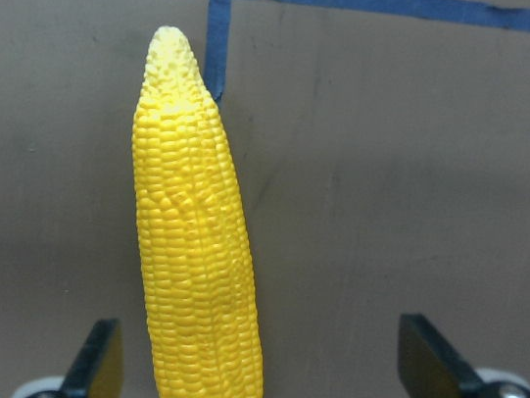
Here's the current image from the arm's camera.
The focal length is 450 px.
In the tool frame, the corn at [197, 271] is offset from the fingertips by 0.9 in to the left, 0.4 in up and 1.1 in forward.
